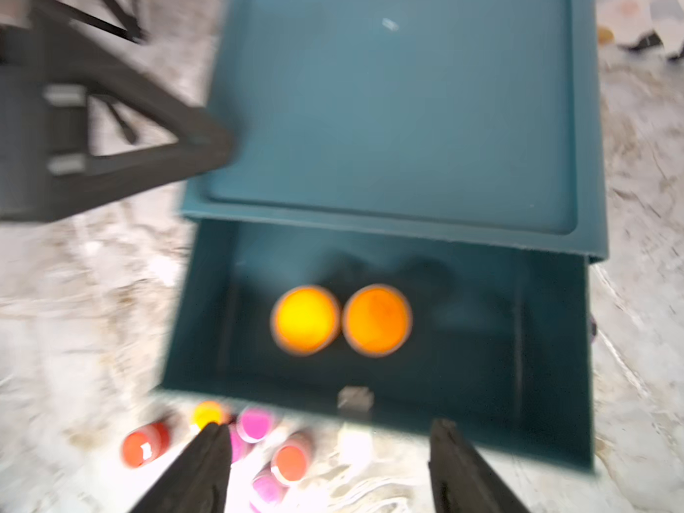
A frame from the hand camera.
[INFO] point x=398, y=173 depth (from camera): 0.154m.
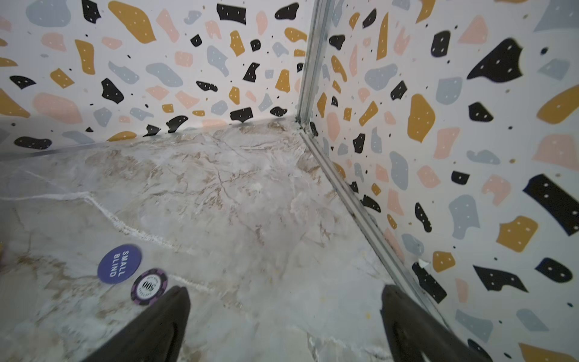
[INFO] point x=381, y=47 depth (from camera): 0.333m.
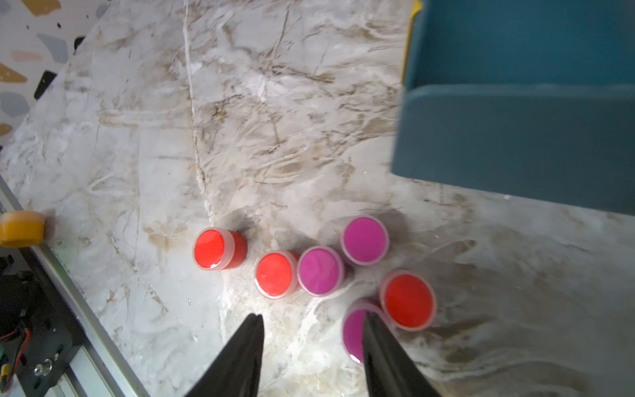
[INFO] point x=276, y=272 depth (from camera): 0.167m.
